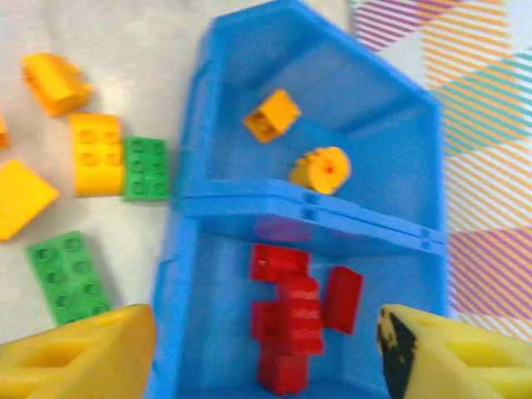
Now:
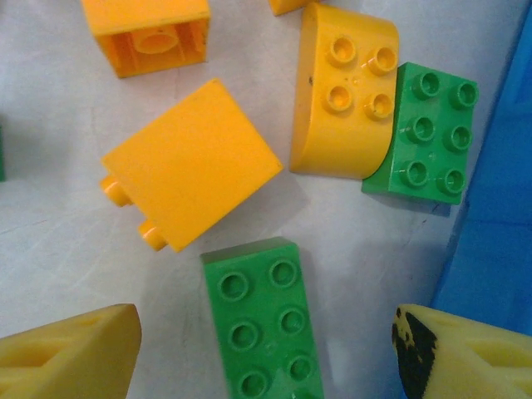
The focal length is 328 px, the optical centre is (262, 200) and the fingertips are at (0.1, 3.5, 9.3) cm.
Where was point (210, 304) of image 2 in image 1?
[30, 264]
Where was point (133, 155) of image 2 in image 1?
out of view
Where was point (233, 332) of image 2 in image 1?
[47, 276]
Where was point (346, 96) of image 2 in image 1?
[92, 156]
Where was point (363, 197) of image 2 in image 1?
[123, 203]
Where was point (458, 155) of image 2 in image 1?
[160, 175]
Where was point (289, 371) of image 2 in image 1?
[83, 291]
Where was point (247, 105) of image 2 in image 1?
[41, 165]
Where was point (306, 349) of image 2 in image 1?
[92, 280]
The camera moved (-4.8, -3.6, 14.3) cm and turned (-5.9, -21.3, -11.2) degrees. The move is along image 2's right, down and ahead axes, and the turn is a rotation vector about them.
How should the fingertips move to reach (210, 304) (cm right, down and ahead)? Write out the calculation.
Match in image 1: (30, 264)
Lens distortion: small
Corrected for the turn = (30, 264) rotated by (5.9, 21.3, 11.2) degrees = (178, 194)
Disparity in y = 194 − 304 = -110 px
Pixels from centre = 194 − 200 = -6 px
Depth = (focal length × move down − pixels from centre × move ahead) / disparity = (328 × (-3.6) − (-6) × 14.3) / (-110) = (-1180.8 − (-85.8)) / (-110) = -1095 / (-110) = 10.0 cm
Right of the camera = (x − centre x) × depth / focal length = (210 − 262) × 10.0 / 328 = -1.6 cm
Down from the camera = (y − centre y) × depth / focal length = (304 − 200) × 10.0 / 328 = 3.2 cm
From the fingertips = (right, down, depth) − fingertips = (-1.6, 3.2, 10.0) − (0.1, 3.5, 9.3) = (-1.7, -0.3, 0.7) cm
Between the fingers? maybe
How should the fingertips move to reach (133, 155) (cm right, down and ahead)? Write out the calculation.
Match in image 1: out of view, so can't triangulate
Depth ≈ 8.4 cm
Right of the camera = (x − centre x) × depth / focal length = (133 − 262) × 8.4 / 328 = -3.3 cm
Down from the camera = (y − centre y) × depth / focal length = (155 − 200) × 8.4 / 328 = -1.2 cm
From the fingertips = (right, down, depth) − fingertips = (-3.3, -1.2, 8.4) − (0.1, 3.5, 9.3) = (-3.4, -4.7, -0.9) cm
Between the fingers? no
